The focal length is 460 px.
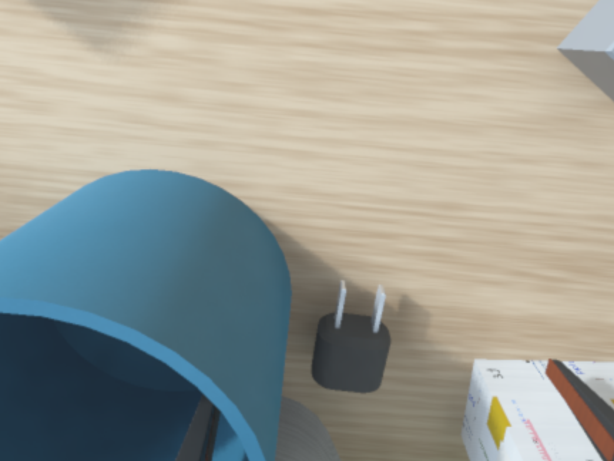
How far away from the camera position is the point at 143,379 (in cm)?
17.3

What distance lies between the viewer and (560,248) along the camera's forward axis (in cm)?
15.2

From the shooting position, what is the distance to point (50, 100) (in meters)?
0.137

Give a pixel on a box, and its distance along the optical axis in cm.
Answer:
(544, 433), 13.9 cm

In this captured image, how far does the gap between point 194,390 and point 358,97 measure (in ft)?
0.397

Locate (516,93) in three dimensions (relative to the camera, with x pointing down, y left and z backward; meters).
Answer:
(-0.040, -0.061, -0.133)

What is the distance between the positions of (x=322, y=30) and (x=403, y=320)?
101 mm

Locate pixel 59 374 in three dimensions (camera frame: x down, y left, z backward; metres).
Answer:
(0.049, 0.083, -0.157)

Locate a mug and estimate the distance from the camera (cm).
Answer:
(99, 390), 16.5 cm

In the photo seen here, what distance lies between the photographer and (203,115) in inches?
5.41

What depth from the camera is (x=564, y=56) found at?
0.127m

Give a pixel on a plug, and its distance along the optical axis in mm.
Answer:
(351,347), 148 mm

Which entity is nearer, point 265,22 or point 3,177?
point 265,22

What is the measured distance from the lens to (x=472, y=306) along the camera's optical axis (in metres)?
0.162

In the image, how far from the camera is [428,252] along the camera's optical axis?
0.504 feet

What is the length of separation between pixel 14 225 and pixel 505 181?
0.160 metres

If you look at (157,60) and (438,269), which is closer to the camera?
(157,60)

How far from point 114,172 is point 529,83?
5.04 inches

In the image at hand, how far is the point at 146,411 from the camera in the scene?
0.540 feet
